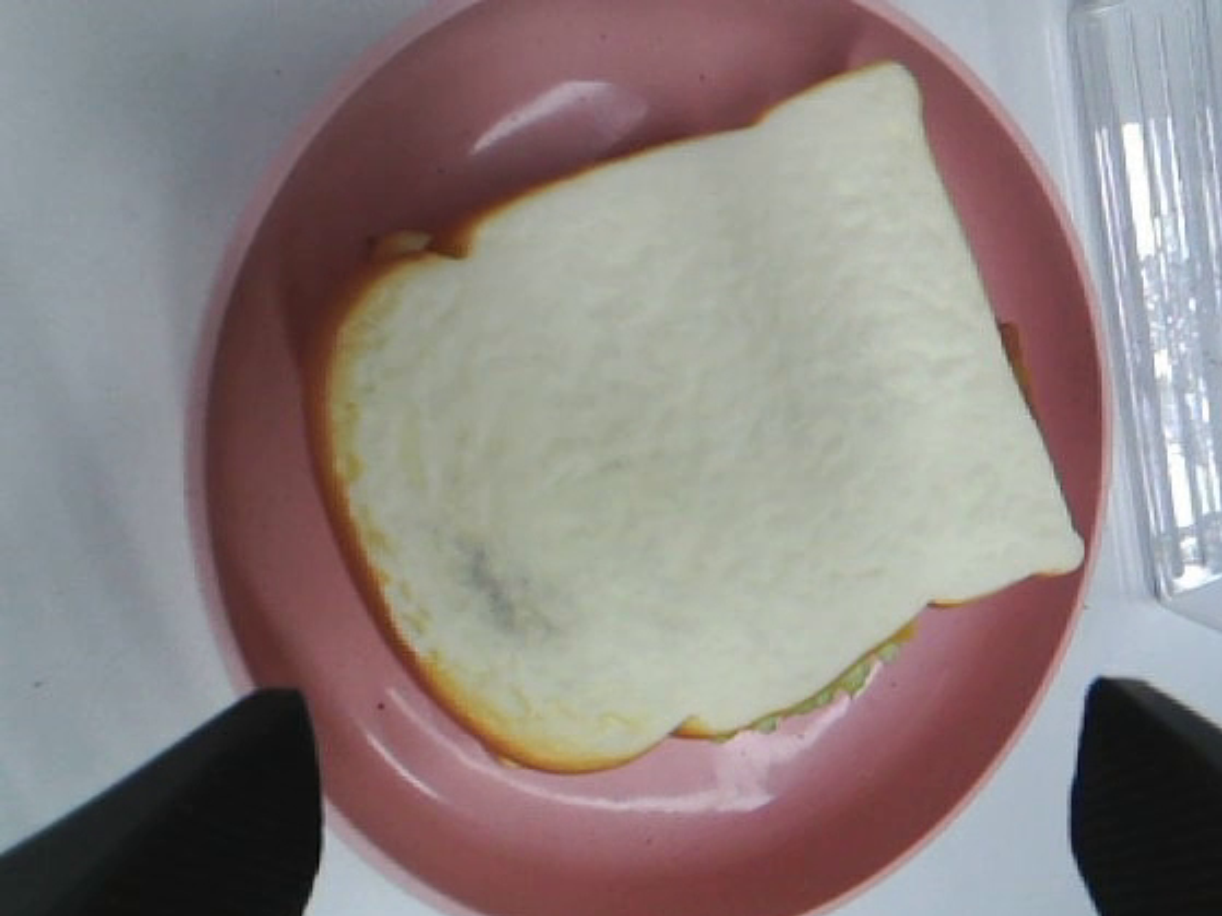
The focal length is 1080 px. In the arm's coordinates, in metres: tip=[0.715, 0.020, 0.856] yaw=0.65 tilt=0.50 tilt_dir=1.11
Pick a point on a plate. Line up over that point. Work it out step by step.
Plate: at (707, 842)
Spot straight below the gripper: (501, 599)
Error right in the picture ≈ 0.059 m
Error up in the picture ≈ -0.073 m
Picture right, in the arm's axes = (cos(yaw), sin(yaw)) = (cos(0.65), sin(0.65)) = (0.796, 0.605)
Picture up, in the arm's axes = (-sin(yaw), cos(yaw)) = (-0.605, 0.796)
Move = error right × picture right + error up × picture up = 0.059 × (0.796, 0.605) + (-0.073) × (-0.605, 0.796) = (0.091, -0.022) m
Target = tip + move = (0.715, 0.020) + (0.091, -0.022) = (0.806, -0.002) m
Length of the move = √(0.091² + (-0.022)²) = 0.094 m
Lined up before moving (within 0.02 m)? 0.094 ≥ 0.02, so no
